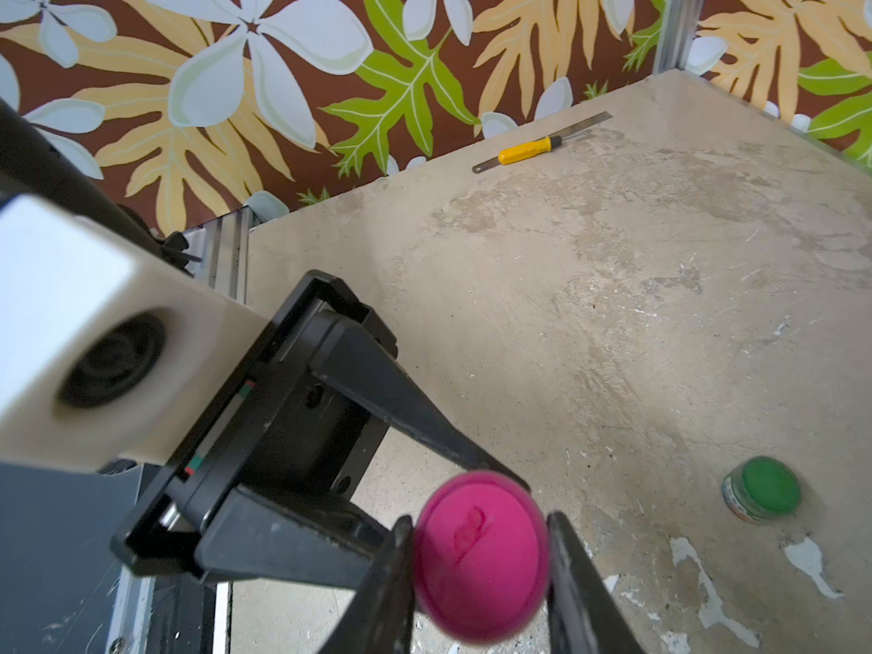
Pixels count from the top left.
Prompt: State the distance between the gripper fingertips and the small green-lidded jar. Measure in mm.
Response: Roughly 225mm

Prompt: Robot, how far are your fingertips from the pink lid in mm?
Response: Roughly 12mm

